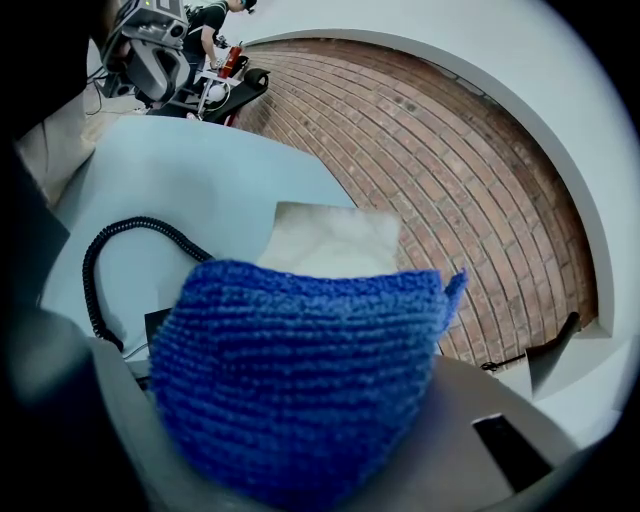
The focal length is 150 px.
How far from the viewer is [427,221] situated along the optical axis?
44.8cm

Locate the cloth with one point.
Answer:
(299, 381)

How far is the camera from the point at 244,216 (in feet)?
0.777

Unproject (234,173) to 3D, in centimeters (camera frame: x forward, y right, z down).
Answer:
(27.4, -18.4, -17.2)

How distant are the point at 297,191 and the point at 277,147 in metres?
0.255

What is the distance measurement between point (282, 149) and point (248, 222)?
1.394 ft

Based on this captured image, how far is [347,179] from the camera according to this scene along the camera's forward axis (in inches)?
24.47

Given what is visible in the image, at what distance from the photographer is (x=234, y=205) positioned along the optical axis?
0.235 metres

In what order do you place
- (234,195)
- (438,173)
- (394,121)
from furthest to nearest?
(394,121), (438,173), (234,195)

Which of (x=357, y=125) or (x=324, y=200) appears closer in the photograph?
(x=324, y=200)

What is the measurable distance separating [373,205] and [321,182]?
0.222 metres

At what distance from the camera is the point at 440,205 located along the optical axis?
41.1 centimetres

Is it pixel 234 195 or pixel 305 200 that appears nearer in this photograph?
pixel 234 195

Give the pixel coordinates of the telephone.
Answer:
(156, 325)

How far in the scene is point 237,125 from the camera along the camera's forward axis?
4.607 feet

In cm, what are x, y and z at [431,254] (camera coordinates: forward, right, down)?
(45.2, 38.0, 0.2)

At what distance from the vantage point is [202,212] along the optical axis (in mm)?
190

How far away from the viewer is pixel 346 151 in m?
0.601

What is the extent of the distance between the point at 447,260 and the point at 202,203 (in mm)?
657
